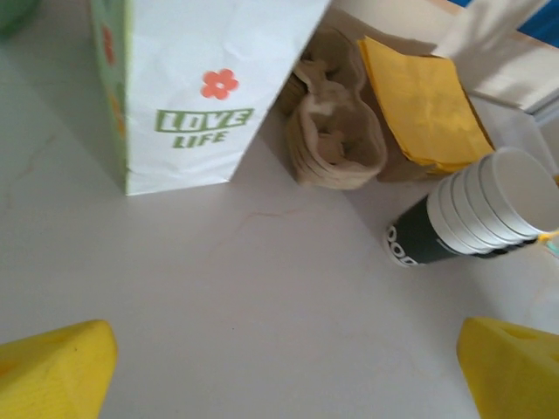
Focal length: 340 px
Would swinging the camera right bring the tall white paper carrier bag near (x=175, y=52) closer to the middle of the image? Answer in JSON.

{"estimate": "no"}

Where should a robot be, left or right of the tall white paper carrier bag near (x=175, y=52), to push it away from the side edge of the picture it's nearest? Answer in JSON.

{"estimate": "left"}

